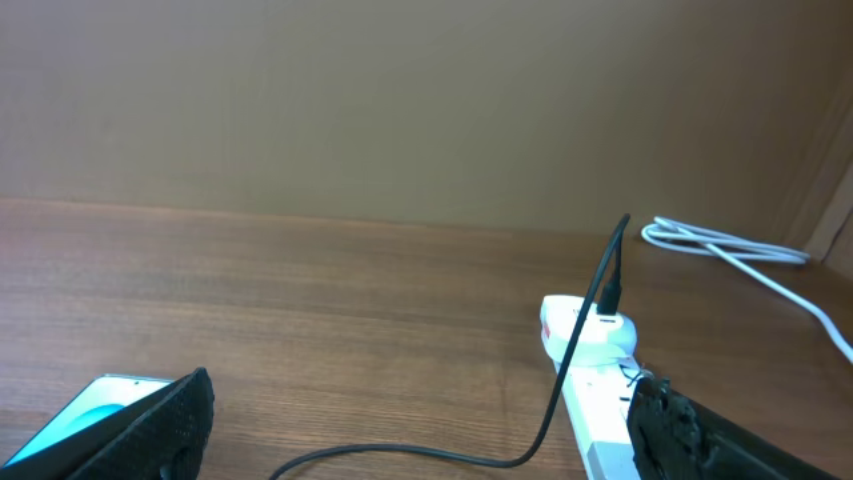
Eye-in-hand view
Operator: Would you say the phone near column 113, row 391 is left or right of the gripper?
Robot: left
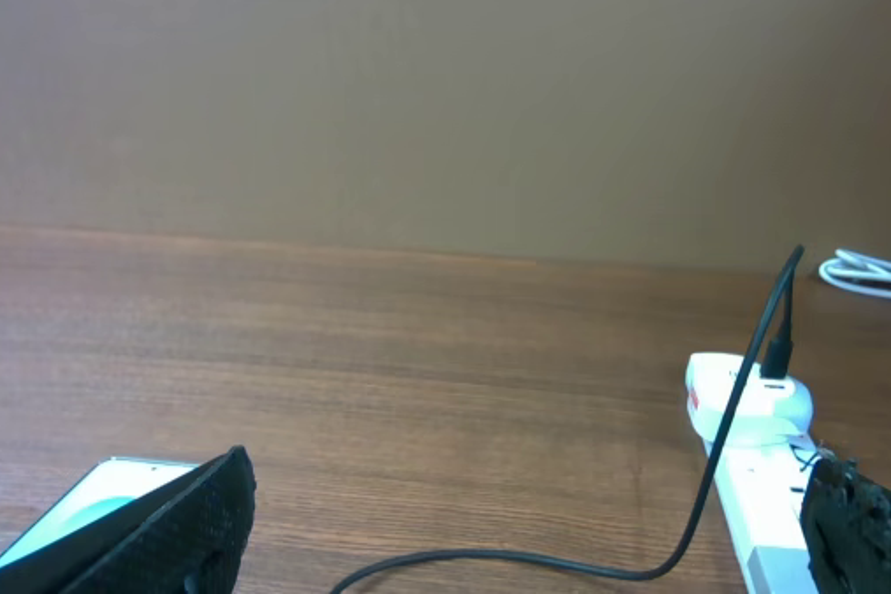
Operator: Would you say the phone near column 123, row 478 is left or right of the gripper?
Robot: left
